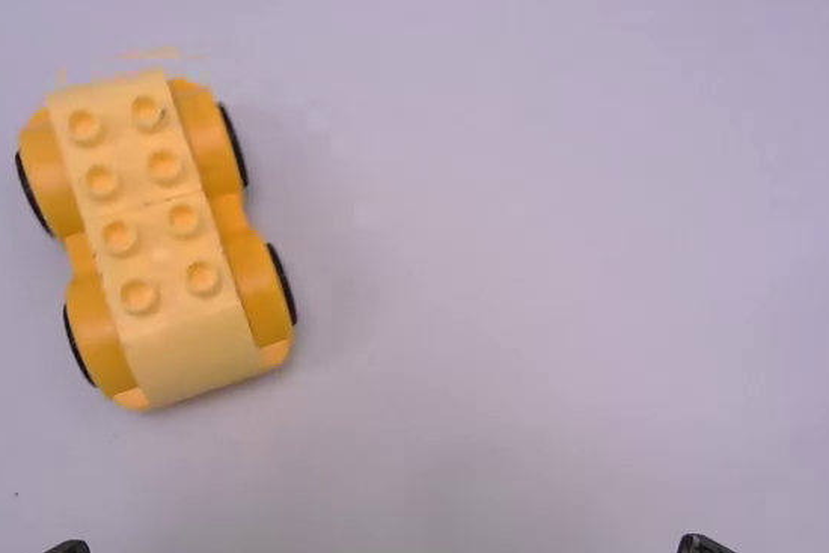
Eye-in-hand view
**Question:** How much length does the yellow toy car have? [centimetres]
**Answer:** 8.8

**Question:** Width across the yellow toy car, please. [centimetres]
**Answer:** 5.0

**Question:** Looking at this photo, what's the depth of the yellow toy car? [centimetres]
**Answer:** 15.1

